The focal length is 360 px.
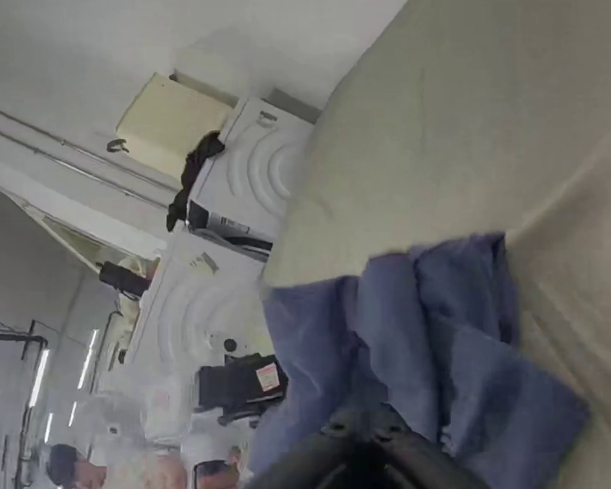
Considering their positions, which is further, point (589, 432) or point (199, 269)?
point (199, 269)

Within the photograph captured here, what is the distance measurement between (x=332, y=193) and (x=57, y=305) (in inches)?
279.41

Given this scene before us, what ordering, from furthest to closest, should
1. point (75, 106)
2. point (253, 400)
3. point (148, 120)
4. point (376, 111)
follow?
point (75, 106) > point (148, 120) > point (376, 111) > point (253, 400)

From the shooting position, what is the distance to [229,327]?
1179 millimetres

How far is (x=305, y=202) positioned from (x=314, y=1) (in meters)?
0.777

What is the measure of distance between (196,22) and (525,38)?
148.2 cm

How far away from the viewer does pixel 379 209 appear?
39.3 cm

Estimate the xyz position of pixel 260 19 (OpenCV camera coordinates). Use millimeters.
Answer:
(-203, -860, 1217)

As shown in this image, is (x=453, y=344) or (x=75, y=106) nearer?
(x=453, y=344)

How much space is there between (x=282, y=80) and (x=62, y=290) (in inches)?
254.82

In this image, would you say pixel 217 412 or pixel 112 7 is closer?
pixel 217 412

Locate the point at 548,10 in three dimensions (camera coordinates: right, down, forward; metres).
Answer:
(0.182, -0.190, 0.199)

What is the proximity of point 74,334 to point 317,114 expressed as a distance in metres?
6.419

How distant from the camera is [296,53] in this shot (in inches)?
52.34

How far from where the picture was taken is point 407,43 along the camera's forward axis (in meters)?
0.602

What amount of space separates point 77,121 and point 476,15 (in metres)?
2.468

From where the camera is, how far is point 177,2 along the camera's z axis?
1.226 m

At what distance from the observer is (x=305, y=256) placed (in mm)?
648

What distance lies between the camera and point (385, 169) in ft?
1.375

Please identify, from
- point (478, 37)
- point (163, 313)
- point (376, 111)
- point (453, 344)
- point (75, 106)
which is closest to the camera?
point (453, 344)

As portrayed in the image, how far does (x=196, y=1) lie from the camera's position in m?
1.202

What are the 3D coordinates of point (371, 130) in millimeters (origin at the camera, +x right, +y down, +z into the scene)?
(102, -184, 552)

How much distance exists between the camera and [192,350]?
1121mm
